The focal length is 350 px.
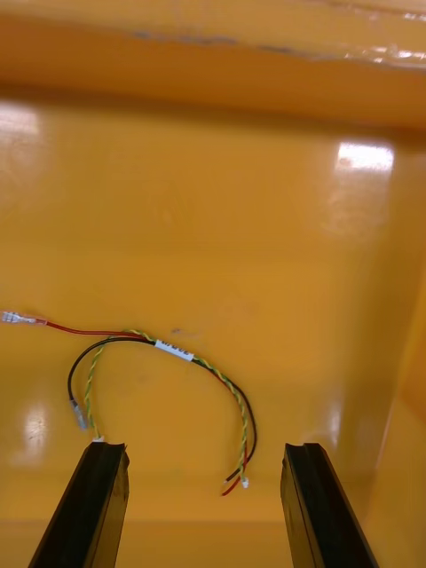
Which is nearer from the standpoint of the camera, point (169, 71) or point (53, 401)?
point (169, 71)

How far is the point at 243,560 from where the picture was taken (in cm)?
22.5

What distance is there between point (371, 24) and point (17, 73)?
5.69 inches

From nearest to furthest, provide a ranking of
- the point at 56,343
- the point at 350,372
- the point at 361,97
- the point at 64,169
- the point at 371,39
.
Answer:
the point at 371,39, the point at 361,97, the point at 64,169, the point at 56,343, the point at 350,372

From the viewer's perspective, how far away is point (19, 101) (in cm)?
17.0

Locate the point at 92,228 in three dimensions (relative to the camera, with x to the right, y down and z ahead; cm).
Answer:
(-6.0, -3.0, 18.8)

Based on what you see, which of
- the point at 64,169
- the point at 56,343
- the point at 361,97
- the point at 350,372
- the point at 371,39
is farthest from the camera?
the point at 350,372

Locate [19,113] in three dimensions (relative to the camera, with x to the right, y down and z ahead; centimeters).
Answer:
(-9.2, -8.4, 17.1)

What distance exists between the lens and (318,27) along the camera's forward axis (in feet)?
0.394

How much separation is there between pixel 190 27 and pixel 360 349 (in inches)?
7.60

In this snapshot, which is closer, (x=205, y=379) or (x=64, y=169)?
(x=64, y=169)

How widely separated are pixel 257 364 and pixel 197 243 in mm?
83

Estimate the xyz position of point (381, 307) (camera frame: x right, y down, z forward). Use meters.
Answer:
(0.108, 0.015, 0.213)

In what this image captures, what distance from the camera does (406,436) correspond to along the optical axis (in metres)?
0.222

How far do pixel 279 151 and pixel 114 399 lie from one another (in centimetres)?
17.2

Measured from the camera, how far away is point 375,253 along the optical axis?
0.205 metres

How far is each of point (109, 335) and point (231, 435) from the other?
102mm

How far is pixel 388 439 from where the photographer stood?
23.6 cm

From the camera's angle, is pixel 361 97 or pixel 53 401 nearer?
pixel 361 97

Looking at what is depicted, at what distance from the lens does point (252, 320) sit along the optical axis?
0.683ft

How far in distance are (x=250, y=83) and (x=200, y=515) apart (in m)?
0.263

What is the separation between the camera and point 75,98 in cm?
17.1

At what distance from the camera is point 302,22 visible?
11.9cm
